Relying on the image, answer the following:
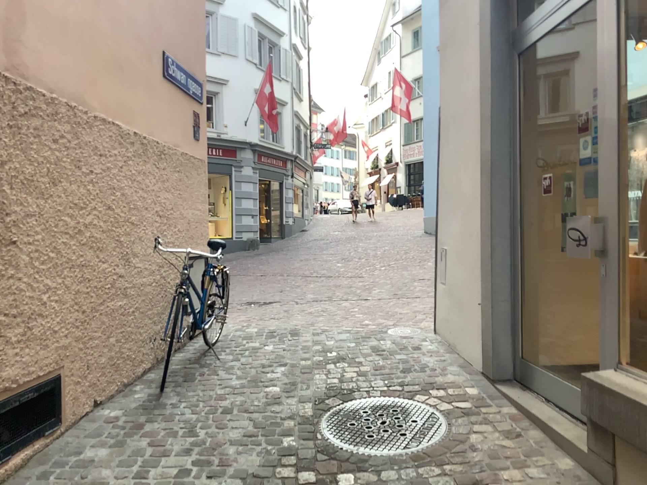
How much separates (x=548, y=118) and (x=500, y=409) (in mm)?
1929

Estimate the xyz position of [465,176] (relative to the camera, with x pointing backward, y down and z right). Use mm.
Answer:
(-3977, -490, 1090)

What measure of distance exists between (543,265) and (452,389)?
40.7 inches

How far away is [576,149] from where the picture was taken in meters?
3.56

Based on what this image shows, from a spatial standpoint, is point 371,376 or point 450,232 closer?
point 371,376

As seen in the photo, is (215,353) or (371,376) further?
(215,353)

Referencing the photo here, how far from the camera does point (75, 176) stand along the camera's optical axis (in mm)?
3082

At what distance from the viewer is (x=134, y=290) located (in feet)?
12.4

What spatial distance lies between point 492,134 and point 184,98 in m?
2.78

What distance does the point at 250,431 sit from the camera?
2953mm

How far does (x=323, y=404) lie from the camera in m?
3.33

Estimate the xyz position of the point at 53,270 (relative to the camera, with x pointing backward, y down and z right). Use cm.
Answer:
(-286, 15, -141)

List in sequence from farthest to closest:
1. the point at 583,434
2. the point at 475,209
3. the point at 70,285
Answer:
the point at 475,209 > the point at 70,285 > the point at 583,434

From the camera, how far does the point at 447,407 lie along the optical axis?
3.18 m

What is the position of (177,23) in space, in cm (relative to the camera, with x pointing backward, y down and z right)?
(-461, -189, -122)

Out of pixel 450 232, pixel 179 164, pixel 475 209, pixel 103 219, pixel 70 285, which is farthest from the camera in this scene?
pixel 179 164

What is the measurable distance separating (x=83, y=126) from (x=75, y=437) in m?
1.76

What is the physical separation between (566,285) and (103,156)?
3.15 meters

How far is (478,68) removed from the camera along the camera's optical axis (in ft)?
12.0

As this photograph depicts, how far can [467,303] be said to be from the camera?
391cm

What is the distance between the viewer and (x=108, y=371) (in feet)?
11.3

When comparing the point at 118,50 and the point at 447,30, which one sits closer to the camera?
the point at 118,50

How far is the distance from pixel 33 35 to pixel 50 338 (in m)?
1.56
